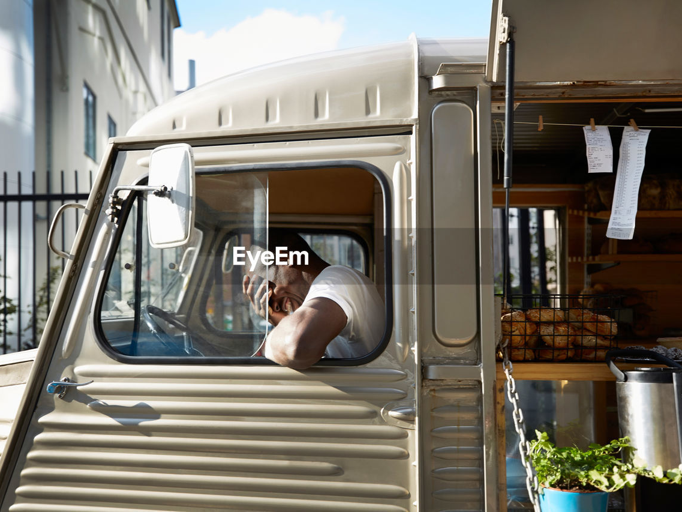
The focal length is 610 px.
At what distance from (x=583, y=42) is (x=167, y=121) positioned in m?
1.52

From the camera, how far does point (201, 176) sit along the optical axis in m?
2.31

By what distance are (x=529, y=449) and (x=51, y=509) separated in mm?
1731

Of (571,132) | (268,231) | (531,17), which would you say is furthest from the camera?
(571,132)

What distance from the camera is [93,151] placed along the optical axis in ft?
38.9

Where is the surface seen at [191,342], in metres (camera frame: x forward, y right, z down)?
(2.29, -0.57, 0.33)

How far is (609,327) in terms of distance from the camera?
2542 millimetres

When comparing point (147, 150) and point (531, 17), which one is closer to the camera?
point (531, 17)

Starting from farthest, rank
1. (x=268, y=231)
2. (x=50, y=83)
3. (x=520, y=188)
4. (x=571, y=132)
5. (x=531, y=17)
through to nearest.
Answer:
(x=50, y=83) > (x=520, y=188) > (x=571, y=132) > (x=268, y=231) > (x=531, y=17)

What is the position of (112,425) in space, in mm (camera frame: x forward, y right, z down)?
(2200, -827, 615)

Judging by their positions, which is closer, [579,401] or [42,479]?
[42,479]

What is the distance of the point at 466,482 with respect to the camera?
79.5 inches

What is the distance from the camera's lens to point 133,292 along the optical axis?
237 centimetres

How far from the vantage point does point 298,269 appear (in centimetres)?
250

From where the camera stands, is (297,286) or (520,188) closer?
(297,286)

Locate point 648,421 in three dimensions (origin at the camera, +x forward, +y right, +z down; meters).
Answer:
(2.09, 1.04, 0.56)

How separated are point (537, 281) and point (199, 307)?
16.9 feet

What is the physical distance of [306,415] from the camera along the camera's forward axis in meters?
2.09

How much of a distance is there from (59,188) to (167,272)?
8.91 m

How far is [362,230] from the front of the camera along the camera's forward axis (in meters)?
3.38

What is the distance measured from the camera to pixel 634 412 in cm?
213

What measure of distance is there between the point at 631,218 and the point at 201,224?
1.66 metres

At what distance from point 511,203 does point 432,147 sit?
2.74 metres
